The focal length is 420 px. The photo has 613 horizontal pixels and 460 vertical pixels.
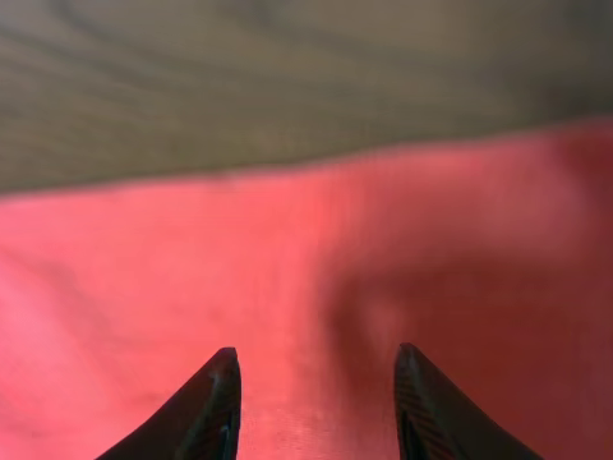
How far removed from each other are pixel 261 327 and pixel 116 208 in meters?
0.076

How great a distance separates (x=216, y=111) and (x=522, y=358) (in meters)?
0.138

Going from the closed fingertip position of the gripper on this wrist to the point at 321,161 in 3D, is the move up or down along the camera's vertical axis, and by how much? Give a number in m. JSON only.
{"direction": "up", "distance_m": 0.059}

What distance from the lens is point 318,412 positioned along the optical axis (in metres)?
0.127

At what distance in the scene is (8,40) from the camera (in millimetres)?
202

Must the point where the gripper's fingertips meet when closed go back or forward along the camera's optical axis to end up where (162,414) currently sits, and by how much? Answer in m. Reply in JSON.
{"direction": "back", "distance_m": 0.030}

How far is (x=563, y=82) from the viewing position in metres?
0.139

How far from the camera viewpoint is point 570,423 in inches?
4.44

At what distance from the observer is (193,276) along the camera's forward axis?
14.9cm

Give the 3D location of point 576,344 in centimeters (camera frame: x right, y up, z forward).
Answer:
(7.8, -3.3, 11.8)

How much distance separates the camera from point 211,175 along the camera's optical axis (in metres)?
0.158

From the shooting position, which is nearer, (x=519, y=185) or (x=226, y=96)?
(x=519, y=185)

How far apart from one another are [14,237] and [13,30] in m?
0.109

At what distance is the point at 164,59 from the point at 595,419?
20.0 cm

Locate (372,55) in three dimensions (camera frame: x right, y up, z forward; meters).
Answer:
(0.025, 0.067, 0.157)

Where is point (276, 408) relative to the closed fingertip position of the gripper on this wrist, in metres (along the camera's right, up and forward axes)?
(-0.011, -0.022, 0.036)

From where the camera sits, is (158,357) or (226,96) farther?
(226,96)

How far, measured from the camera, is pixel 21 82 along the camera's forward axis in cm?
19.3

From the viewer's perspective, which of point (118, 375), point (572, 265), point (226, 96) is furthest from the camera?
point (226, 96)

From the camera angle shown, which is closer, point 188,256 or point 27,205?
point 188,256

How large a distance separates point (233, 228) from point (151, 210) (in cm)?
3.5

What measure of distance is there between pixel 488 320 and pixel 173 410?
9.6cm

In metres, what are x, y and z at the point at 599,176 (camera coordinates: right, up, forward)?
(0.093, 0.017, 0.129)

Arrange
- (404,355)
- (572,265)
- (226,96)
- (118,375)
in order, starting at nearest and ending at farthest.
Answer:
(404,355) < (572,265) < (118,375) < (226,96)

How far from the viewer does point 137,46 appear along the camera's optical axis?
184 mm

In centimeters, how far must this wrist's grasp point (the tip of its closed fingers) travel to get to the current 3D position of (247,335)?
4.9

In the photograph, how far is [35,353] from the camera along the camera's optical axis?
15.3 centimetres
